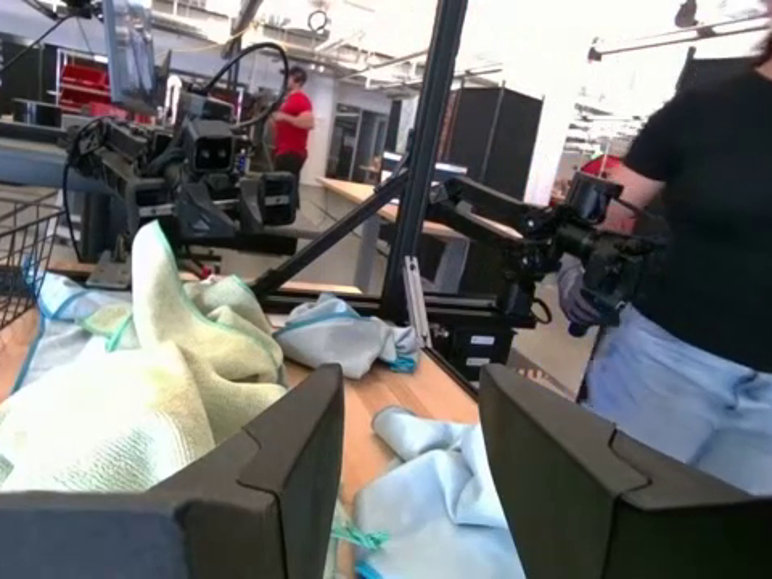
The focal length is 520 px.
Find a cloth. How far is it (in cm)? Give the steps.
Position in the image: (327, 336)
Endpoints: (288, 317), (413, 369)
Size in pixels = √((413 - 288)² + (369 - 317)²) = 135 px
True size ≈ 16.9 cm
Distance from the camera = focal length × true size / size in pixels = 520 × 16.9 / 135 = 65.1 cm
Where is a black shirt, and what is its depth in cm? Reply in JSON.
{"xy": [767, 193], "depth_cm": 70.8}
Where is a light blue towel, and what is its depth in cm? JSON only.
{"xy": [428, 504], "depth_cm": 38.7}
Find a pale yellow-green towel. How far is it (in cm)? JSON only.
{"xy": [134, 409], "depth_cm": 24.1}
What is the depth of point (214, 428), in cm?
29.5
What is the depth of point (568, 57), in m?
4.663
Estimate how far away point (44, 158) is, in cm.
95.4
